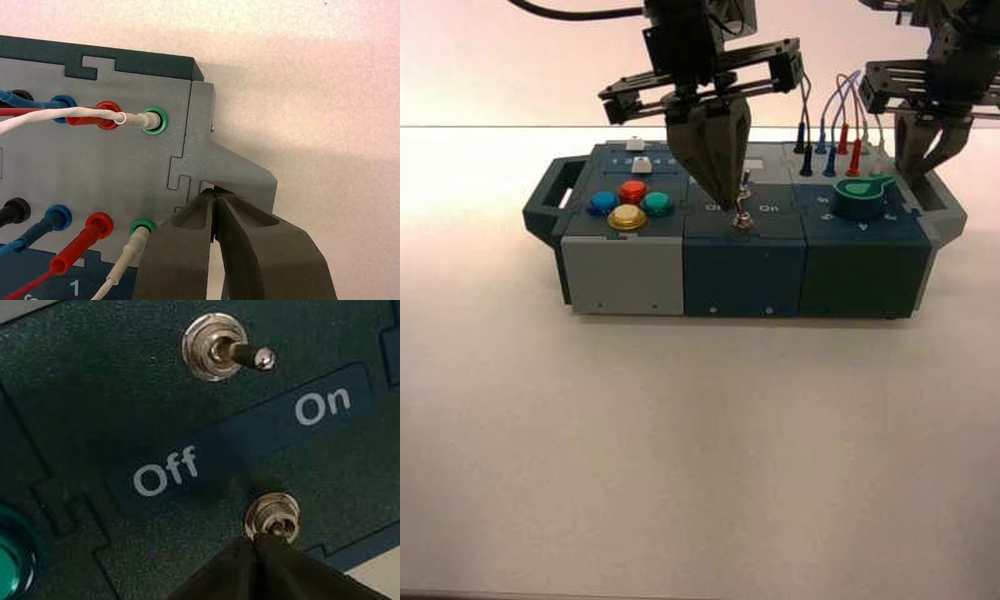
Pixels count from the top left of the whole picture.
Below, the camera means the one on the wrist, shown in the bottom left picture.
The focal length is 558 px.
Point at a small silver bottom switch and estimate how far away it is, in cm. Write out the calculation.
Location: (269, 517)
Edges: (245, 513), (299, 518)
Size in the image = sqrt((299 - 245)^2 + (518 - 513)^2) = 54 px
True size: about 1.6 cm
Distance = focal length * true size / size in the image = 558 * 1.6 / 54 = 16.5 cm
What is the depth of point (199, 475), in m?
0.151
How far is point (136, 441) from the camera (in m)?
0.142
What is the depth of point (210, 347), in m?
0.134
